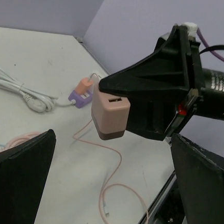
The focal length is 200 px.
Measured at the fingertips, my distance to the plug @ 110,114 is 1.3 inches.
